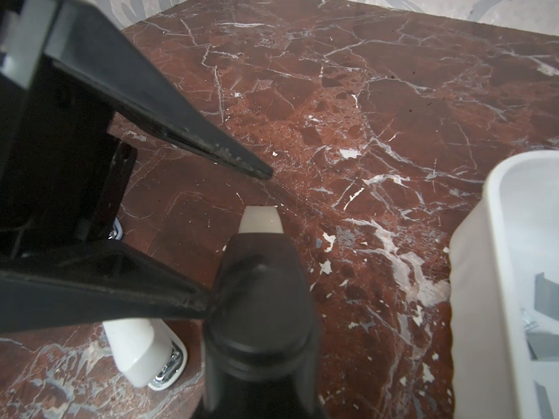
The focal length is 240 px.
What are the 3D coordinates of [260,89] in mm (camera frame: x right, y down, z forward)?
(-29, -156, 328)

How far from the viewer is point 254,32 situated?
43.2 centimetres

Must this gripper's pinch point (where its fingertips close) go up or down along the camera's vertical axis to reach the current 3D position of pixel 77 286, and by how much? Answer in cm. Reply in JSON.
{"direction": "up", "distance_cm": 2.7}

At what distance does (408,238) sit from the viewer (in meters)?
0.202

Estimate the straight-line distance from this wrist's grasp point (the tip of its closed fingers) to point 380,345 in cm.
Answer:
10.5

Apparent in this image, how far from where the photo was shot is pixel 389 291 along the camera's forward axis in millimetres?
179

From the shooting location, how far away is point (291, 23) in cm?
44.8

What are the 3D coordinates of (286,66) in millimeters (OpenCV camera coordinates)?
(8, -201, 360)

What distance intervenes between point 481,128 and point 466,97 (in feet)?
0.180

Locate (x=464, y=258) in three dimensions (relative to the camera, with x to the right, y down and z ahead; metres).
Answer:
(0.113, 0.029, 0.159)

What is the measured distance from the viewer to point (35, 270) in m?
0.068

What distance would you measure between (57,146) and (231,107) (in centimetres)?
25.4

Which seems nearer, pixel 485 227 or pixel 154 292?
pixel 154 292

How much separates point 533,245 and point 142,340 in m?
0.274

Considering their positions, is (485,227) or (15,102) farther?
(485,227)

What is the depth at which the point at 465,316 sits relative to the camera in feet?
0.467

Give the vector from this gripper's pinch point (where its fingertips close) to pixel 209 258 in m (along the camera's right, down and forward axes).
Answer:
(-0.048, -0.013, 0.098)

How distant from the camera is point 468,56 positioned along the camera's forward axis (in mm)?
357

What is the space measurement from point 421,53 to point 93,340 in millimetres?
499

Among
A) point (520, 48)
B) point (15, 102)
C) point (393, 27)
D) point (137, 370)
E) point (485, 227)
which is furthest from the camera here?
point (393, 27)

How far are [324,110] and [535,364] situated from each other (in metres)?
0.262

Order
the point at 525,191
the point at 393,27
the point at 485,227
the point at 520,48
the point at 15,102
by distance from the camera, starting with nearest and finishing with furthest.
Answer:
1. the point at 15,102
2. the point at 485,227
3. the point at 525,191
4. the point at 520,48
5. the point at 393,27

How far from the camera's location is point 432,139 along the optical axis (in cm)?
26.7

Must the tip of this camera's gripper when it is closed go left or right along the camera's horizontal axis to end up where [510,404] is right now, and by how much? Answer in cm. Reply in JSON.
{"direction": "right", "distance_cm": 9.4}

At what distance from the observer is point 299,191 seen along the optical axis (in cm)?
22.9

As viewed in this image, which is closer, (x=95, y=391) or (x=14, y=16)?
(x=14, y=16)

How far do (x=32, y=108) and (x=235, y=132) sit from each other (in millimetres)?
224
